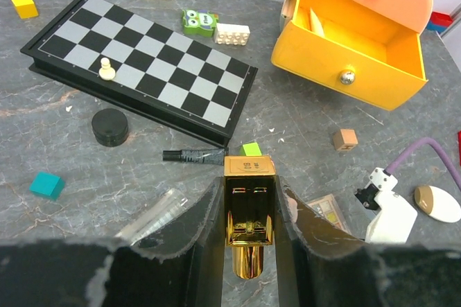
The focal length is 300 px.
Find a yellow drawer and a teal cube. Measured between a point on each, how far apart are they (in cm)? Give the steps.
Yellow drawer: pixel (369, 46), depth: about 55.9 cm
Teal cube: pixel (46, 187), depth: about 35.4 cm
Difference in the image plane: about 52.0 cm
Depth difference = 55.9 - 35.4 = 20.5 cm
Total distance = sqrt(difference in the image plane^2 + depth difference^2) = sqrt(52.0^2 + 20.5^2) = 55.9 cm
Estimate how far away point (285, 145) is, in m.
0.519
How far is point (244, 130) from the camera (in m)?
0.506
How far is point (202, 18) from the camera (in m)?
0.572
